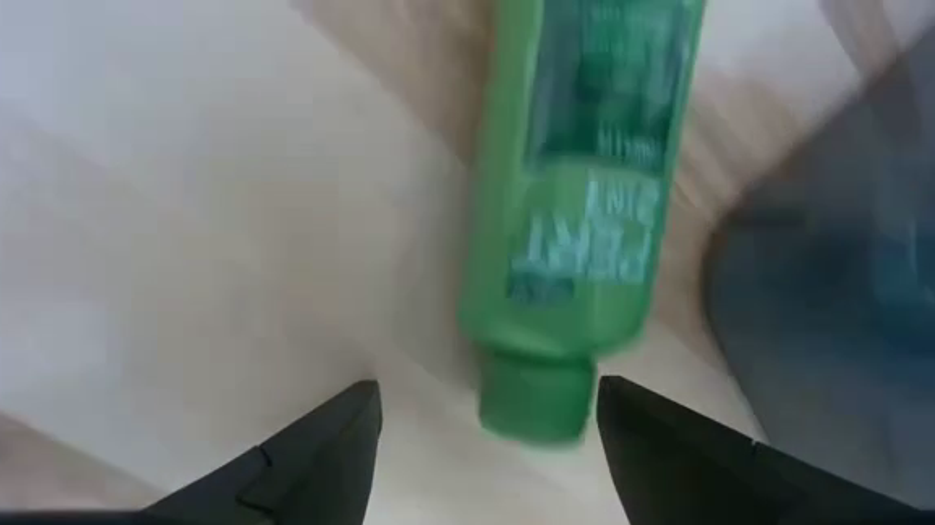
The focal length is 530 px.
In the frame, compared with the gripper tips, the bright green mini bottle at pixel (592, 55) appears higher.
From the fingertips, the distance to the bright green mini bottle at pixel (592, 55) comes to 66 millimeters.
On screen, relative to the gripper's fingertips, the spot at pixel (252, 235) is higher.
